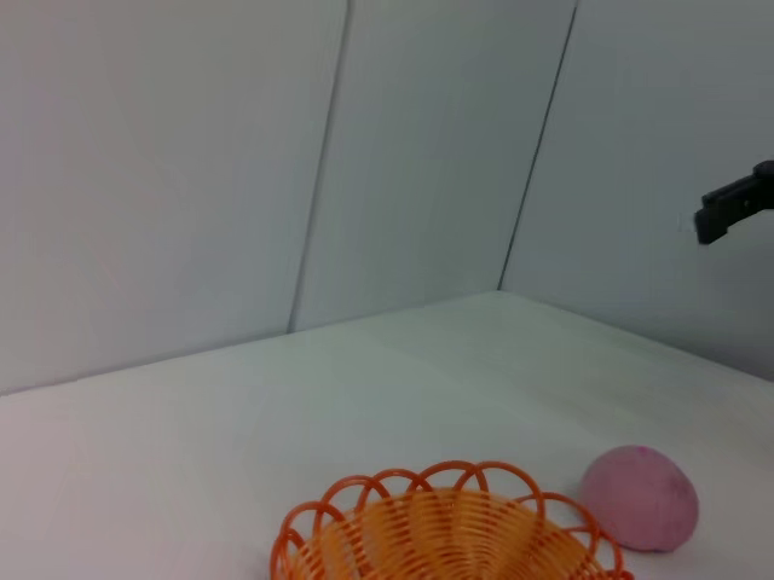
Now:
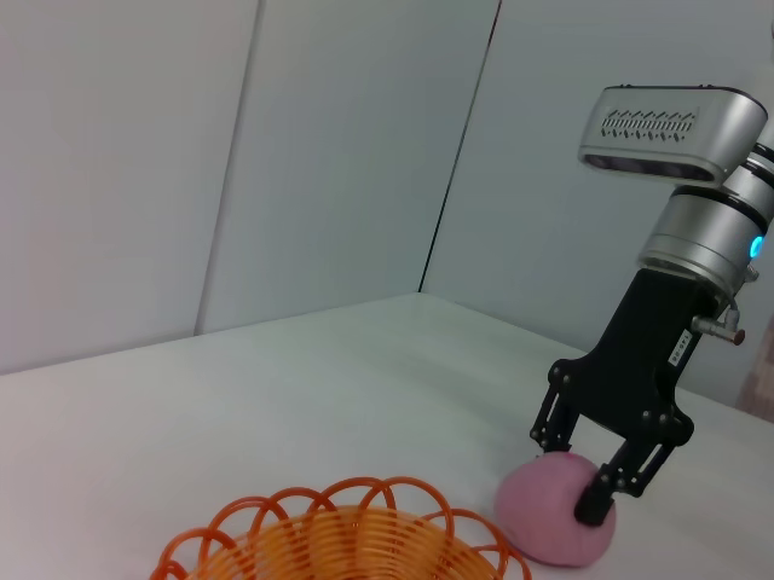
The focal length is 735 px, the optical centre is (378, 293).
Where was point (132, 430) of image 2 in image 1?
[241, 418]
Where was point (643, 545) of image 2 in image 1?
[732, 533]
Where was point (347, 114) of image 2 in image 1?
[429, 117]
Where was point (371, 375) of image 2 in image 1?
[456, 369]
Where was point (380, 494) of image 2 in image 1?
[473, 477]
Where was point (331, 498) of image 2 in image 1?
[428, 479]
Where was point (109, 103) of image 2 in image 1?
[215, 118]
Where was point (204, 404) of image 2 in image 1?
[303, 394]
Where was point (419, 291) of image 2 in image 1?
[499, 289]
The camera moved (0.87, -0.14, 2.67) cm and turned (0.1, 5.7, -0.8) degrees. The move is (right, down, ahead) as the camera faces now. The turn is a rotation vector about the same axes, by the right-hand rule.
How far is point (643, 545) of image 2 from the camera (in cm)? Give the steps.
Same point in image 1: (732, 533)
Lens distortion: small
Corrected for the turn = (732, 533) rotated by (-0.1, -5.7, 0.8) degrees = (643, 529)
Parallax in y = 529 - 545 = -16 px
Pixels from centre = 529 - 293 = 236 px
Depth = (focal length * move down - pixels from centre * move ahead) / parallax = (735 * (-0.14) - 236 * 2.67) / (-16) = (-102.9 - 630.12) / (-16) = -733.02 / (-16) = 45.8 cm
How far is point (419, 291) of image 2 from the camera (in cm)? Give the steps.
Same point in image 1: (499, 289)
Lens distortion: small
Corrected for the turn = (499, 289) rotated by (-0.1, -5.7, 0.8) degrees = (425, 291)
Parallax in x = 425 - 419 = 6 px, too small to triangulate
Estimated depth: about 93.8 cm
